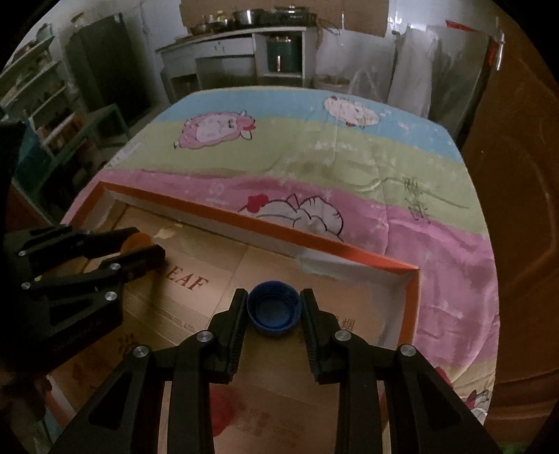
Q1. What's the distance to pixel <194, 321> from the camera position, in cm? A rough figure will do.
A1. 13 cm, roughly.

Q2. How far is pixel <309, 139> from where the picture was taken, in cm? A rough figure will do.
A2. 23 cm or so.

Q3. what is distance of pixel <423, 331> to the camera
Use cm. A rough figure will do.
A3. It's roughly 11 cm from the lens.

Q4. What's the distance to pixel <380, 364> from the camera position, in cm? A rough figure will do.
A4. About 6 cm from the camera.

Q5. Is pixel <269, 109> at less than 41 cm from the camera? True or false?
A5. true

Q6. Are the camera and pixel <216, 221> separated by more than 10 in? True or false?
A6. false

